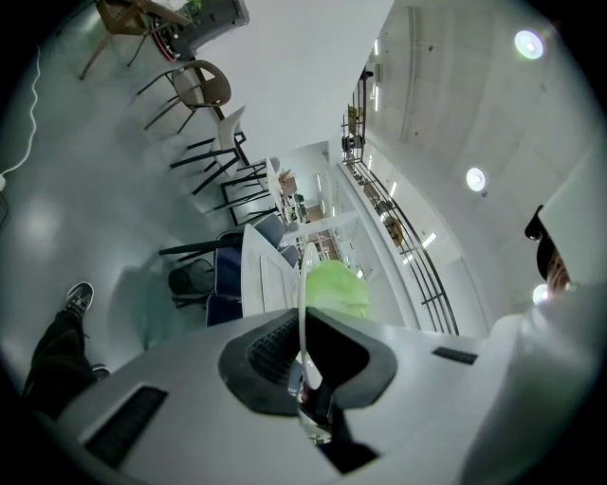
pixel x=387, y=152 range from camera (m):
4.51
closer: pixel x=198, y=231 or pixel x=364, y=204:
pixel x=198, y=231
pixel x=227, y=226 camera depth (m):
1.68
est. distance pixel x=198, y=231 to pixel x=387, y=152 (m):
6.26
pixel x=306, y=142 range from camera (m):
2.63
